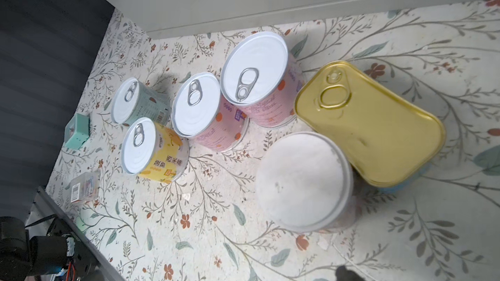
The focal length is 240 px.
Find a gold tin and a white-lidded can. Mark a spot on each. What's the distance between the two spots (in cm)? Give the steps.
Gold tin: at (388, 135), depth ~ 16.0 cm
White-lidded can: at (303, 175), depth ~ 16.0 cm
Difference in the image plane ~ 6.3 cm
Depth difference = 16.0 - 16.0 = 0.0 cm
Total distance = sqrt(difference in the image plane**2 + depth difference**2) = sqrt(6.3**2 + 0.0**2) = 6.3 cm
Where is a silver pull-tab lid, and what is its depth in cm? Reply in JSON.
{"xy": [243, 90], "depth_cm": 23.3}
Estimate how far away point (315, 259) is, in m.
0.209
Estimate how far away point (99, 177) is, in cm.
47.9
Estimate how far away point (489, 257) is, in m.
0.151
